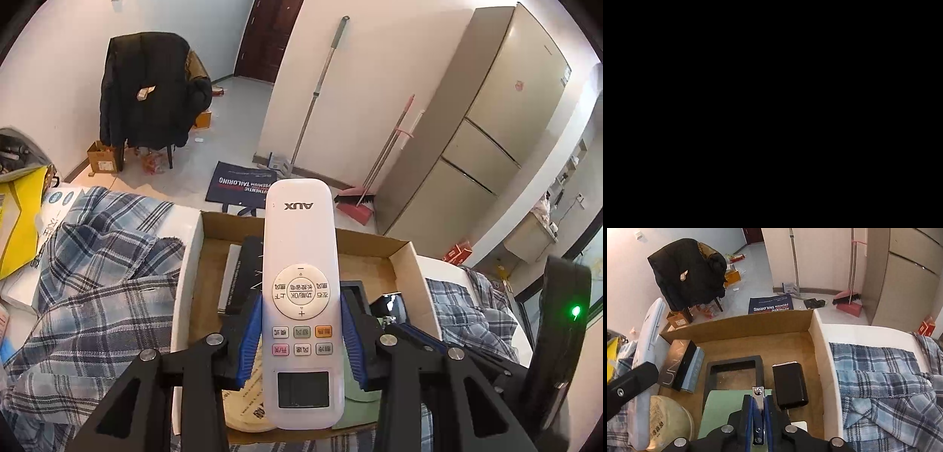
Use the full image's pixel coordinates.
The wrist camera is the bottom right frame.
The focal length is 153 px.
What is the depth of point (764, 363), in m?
0.19
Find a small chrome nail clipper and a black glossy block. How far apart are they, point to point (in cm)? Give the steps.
Small chrome nail clipper: at (758, 400), depth: about 11.4 cm
Black glossy block: at (789, 384), depth: about 13.8 cm
Difference in the image plane: about 3.1 cm
Depth difference = 13.8 - 11.4 = 2.4 cm
Distance = sqrt(difference in the image plane^2 + depth difference^2) = sqrt(3.1^2 + 2.4^2) = 3.9 cm
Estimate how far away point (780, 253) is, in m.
1.13
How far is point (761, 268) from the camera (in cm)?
200.4
